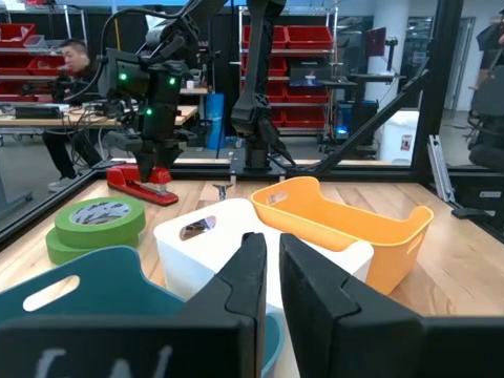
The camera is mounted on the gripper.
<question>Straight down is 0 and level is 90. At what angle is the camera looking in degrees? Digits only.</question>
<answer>69</answer>
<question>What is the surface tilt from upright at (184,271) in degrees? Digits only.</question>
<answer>14</answer>
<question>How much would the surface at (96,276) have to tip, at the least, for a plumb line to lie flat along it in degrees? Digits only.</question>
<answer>15</answer>
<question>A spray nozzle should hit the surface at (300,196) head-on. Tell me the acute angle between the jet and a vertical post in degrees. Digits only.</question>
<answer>80</answer>
